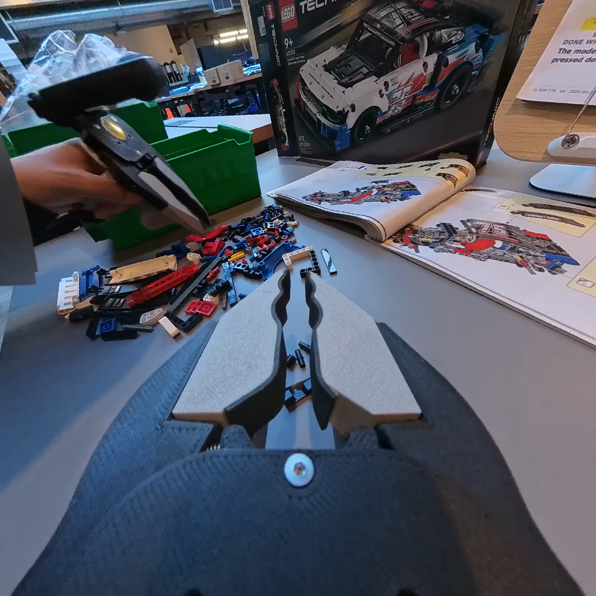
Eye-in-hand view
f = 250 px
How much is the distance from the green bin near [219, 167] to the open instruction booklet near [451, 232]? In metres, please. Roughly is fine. approximately 0.36 meters
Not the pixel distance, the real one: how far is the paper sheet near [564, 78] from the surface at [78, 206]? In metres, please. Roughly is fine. approximately 0.54 meters
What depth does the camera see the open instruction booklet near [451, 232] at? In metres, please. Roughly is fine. approximately 0.28 meters
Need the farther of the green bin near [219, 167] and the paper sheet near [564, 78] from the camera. the green bin
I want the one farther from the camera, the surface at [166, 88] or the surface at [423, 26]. the surface at [423, 26]
